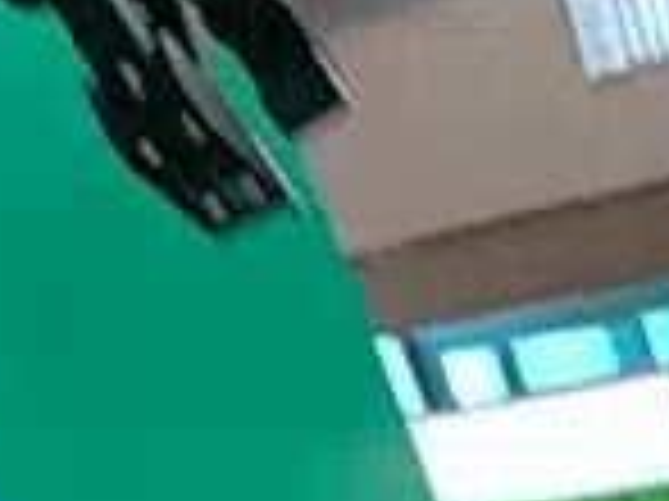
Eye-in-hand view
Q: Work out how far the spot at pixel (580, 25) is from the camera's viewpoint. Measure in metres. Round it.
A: 2.45
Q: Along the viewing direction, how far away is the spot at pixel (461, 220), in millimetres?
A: 2642
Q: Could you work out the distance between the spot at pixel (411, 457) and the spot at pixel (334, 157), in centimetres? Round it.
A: 163
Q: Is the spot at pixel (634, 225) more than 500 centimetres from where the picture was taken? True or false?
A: False
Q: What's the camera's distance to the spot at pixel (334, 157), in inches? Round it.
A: 107
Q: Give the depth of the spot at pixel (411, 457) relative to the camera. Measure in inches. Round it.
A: 45
